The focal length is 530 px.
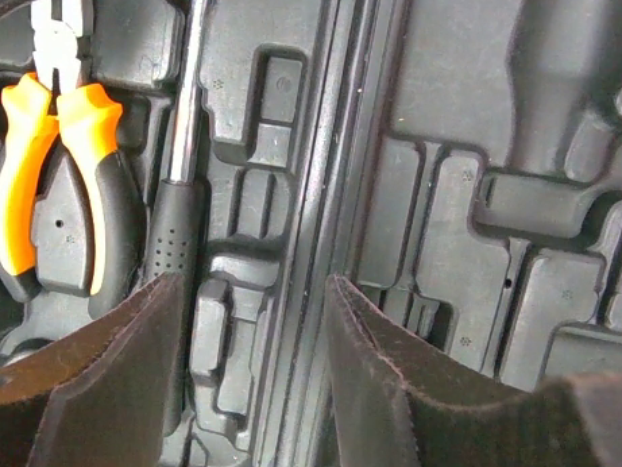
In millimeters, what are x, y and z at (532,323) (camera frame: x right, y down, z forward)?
(74, 30, 182)

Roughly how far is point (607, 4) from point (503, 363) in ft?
0.404

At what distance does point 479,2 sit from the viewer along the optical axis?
172 mm

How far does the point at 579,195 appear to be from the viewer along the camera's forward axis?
7.36 inches

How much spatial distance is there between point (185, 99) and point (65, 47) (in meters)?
0.045

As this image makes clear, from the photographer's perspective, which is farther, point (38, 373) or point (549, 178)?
point (549, 178)

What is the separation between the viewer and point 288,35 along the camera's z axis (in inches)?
6.68

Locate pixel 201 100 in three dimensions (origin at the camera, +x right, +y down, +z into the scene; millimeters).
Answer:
(-39, -47, 183)

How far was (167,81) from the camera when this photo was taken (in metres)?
0.180

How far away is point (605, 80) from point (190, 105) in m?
0.136

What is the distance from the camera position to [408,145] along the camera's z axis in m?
0.176

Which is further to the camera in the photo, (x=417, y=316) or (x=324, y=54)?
(x=417, y=316)

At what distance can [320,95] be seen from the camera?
17.0 centimetres

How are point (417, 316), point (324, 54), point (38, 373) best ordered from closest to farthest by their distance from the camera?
point (38, 373) < point (324, 54) < point (417, 316)

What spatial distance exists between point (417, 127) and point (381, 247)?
4.2 cm

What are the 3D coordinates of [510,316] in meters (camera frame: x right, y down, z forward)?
(0.068, 0.028, 0.185)

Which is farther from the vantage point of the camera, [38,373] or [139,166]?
[139,166]

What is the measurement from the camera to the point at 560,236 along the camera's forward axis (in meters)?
0.190

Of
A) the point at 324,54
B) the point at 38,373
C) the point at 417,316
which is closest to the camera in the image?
the point at 38,373

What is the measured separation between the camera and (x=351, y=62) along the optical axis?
0.165 meters

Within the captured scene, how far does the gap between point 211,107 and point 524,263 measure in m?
0.119

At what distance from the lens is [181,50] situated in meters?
0.178

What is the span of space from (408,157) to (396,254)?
0.033 metres
